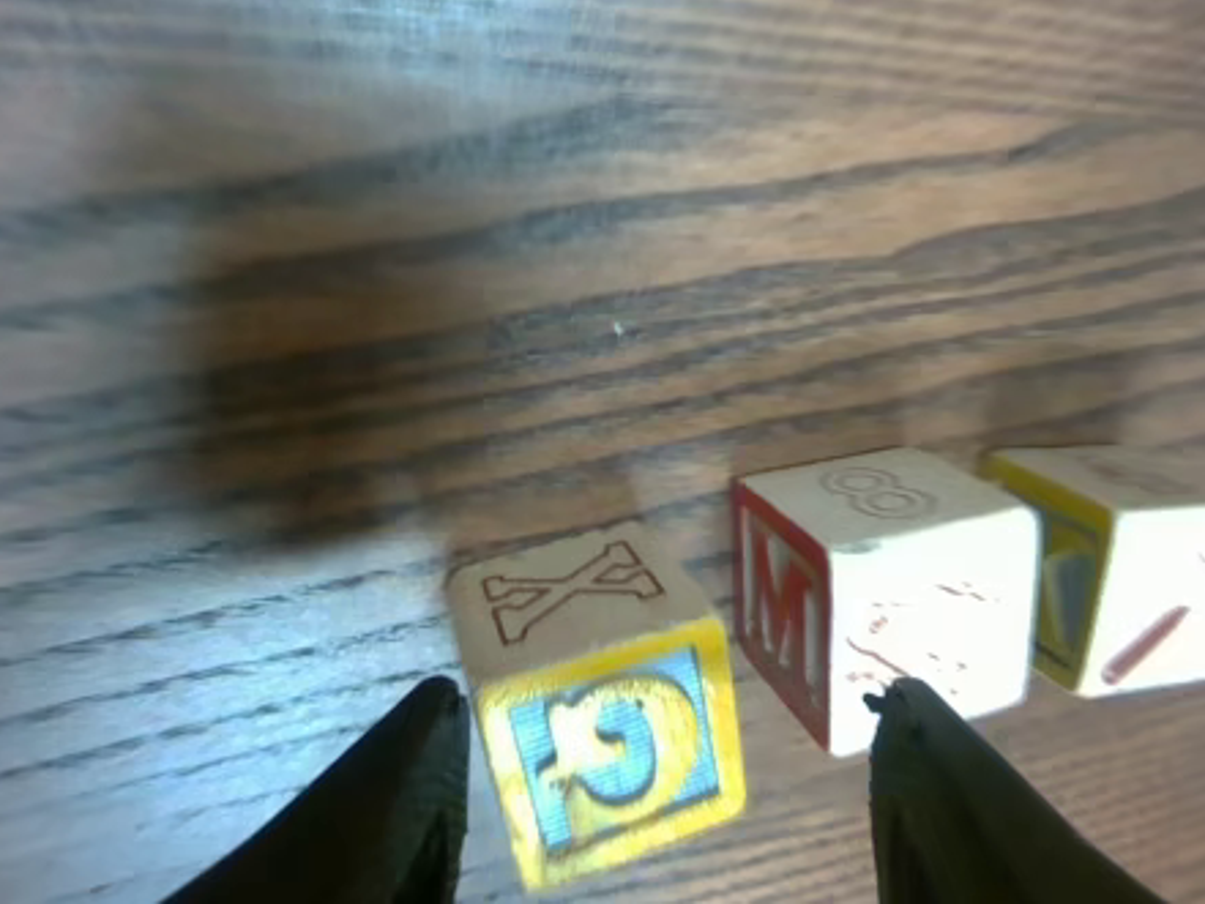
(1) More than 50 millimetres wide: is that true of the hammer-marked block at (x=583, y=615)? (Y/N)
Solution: N
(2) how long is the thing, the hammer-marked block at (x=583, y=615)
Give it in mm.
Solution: about 41 millimetres
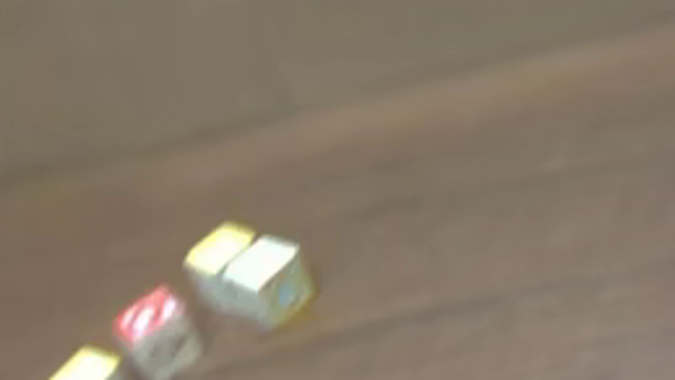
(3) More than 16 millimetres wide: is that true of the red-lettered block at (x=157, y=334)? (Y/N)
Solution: Y
